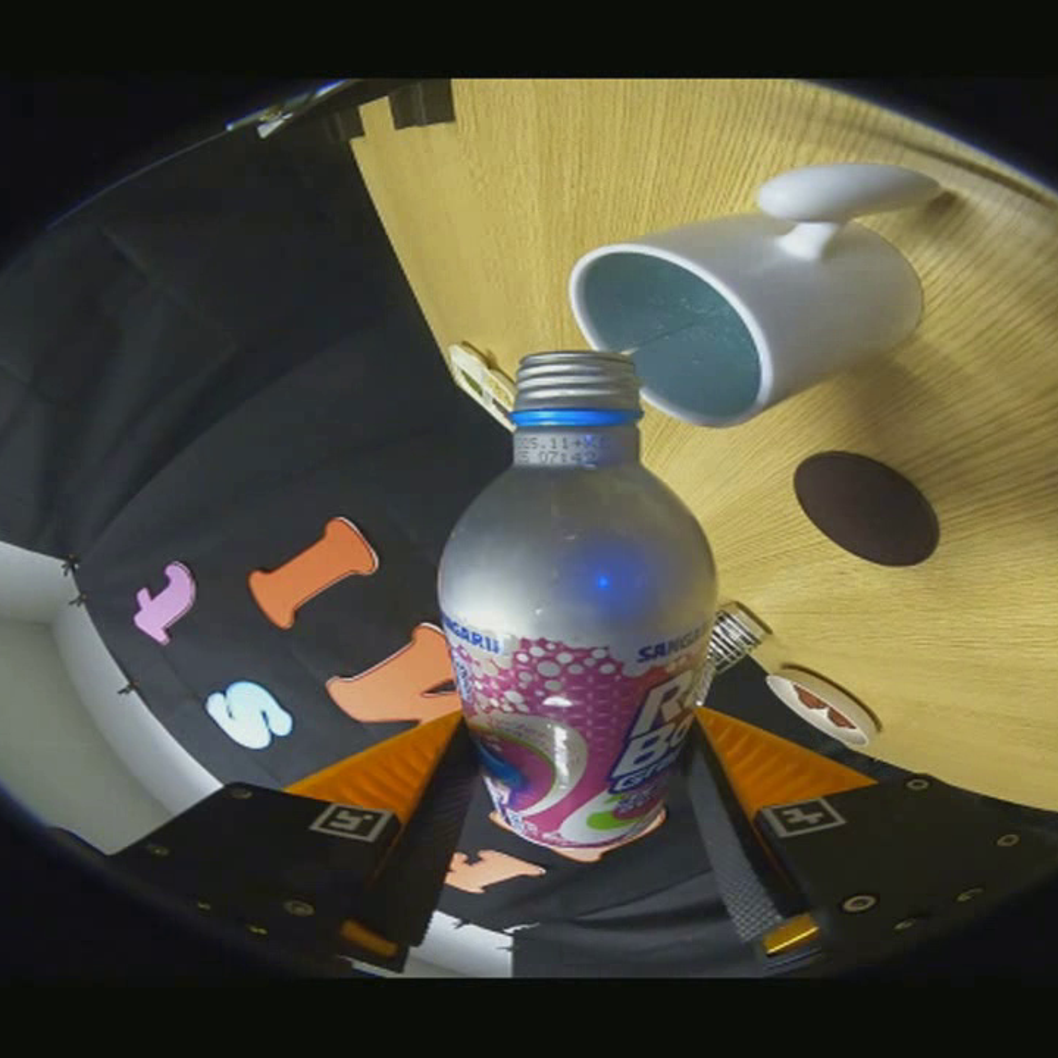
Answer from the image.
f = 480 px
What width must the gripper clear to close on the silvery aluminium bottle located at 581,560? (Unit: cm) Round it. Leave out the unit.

6

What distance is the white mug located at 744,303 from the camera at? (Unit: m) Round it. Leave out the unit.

0.08

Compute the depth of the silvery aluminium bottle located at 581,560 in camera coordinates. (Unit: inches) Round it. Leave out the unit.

3

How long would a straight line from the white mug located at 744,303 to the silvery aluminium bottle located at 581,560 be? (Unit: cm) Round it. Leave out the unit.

7

